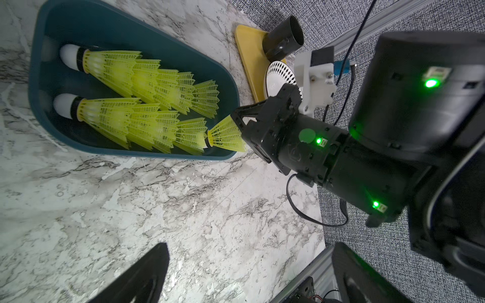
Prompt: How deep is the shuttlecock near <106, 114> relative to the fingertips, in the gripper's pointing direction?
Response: 14 centimetres more.

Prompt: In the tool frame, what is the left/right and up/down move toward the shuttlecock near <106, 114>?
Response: The gripper should go 17 centimetres to the left and 4 centimetres up.

